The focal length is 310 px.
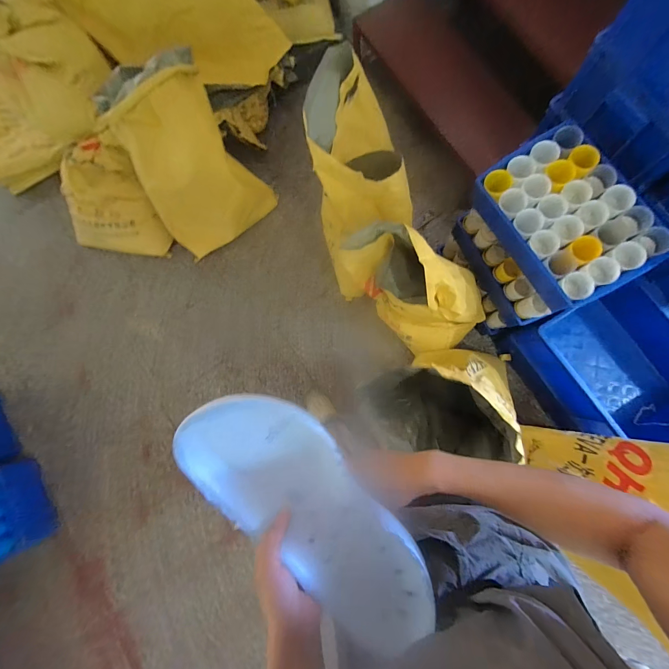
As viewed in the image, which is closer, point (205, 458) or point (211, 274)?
point (205, 458)

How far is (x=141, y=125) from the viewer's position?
1.062 meters

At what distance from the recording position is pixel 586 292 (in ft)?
2.361

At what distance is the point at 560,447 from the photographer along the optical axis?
34.63 inches

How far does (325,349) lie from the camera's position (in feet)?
4.260

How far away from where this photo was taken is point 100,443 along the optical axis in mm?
1349

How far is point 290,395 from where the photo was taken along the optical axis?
49.95 inches

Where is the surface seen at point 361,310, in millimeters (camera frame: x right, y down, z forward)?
(115, -100, 1295)

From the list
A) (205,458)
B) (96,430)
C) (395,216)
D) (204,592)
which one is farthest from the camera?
(96,430)

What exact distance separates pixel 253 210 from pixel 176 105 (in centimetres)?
43.1

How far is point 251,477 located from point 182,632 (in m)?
1.490

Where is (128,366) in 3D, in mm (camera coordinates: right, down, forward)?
(-923, 144, 1379)

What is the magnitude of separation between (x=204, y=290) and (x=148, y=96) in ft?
2.290

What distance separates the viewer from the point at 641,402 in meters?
0.977

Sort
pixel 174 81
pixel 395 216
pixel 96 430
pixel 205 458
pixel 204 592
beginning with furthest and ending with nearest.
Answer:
pixel 96 430 → pixel 204 592 → pixel 174 81 → pixel 395 216 → pixel 205 458

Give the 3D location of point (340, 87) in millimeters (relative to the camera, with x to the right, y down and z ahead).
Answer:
(14, -626, 780)

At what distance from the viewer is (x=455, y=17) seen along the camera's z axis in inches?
54.10

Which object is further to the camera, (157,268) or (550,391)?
(157,268)

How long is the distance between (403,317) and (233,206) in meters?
0.855

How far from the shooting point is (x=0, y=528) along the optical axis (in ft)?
3.881

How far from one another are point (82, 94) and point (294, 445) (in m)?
1.592

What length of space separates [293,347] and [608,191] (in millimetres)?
1081

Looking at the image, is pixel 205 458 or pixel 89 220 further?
pixel 89 220
